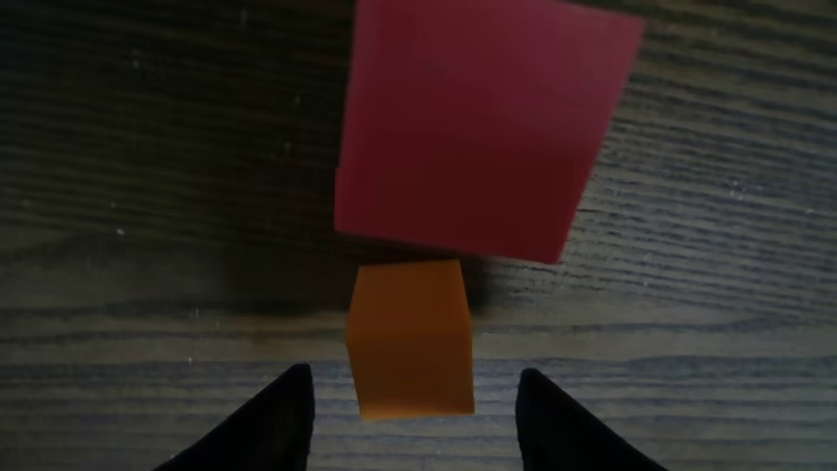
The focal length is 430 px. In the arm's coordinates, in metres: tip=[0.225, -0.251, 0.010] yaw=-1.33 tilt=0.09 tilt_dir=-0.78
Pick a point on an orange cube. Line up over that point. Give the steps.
Orange cube: pixel (411, 336)
Where the gripper would land: (410, 393)
Offset right in the image ≈ 0.001 m
Offset up in the image ≈ 0.019 m
Image right, in the arm's axes = (cos(yaw), sin(yaw)) = (cos(-1.33), sin(-1.33)) = (0.238, -0.971)
Image up, in the arm's axes = (-sin(yaw), cos(yaw)) = (0.971, 0.238)
Move = offset right × image right + offset up × image up = 0.001 × (0.238, -0.971) + 0.019 × (0.971, 0.238) = (0.019, 0.004) m
New position = tip + move = (0.225, -0.251) + (0.019, 0.004) = (0.244, -0.247) m
Length of the move = √(0.019² + 0.004²) = 0.019 m
Lined up before the move (within 0.02 m)? 0.019 < 0.02, so yes
